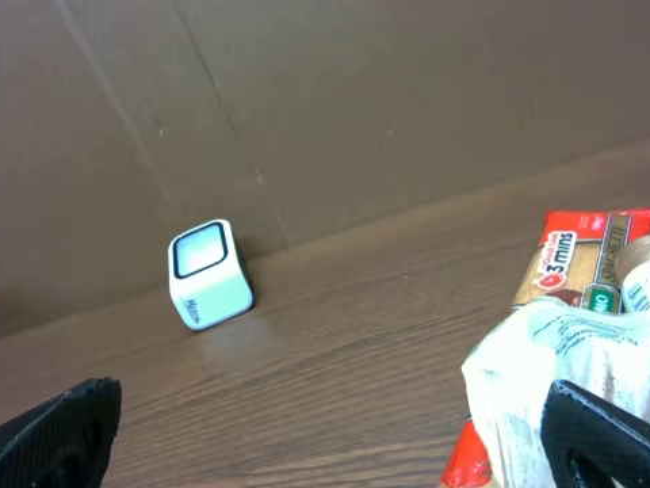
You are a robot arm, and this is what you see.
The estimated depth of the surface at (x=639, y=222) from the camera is 34.6 centimeters.
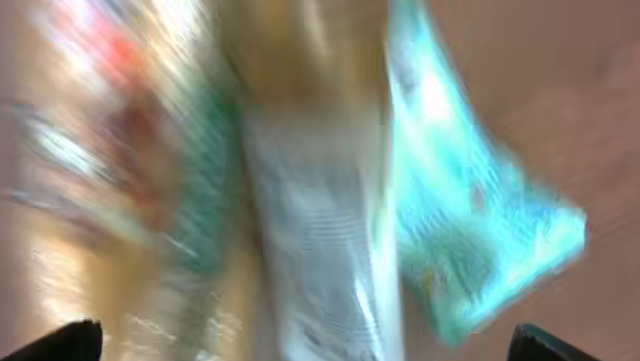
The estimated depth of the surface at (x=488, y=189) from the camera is 21.4 centimeters.
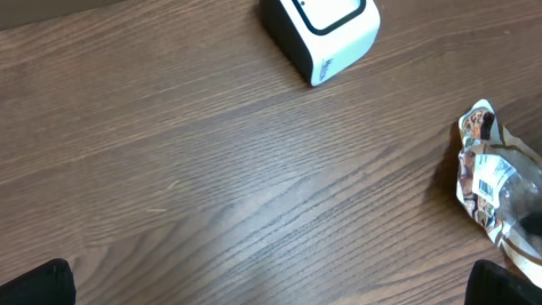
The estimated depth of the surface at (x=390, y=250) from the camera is 36.9 centimeters.
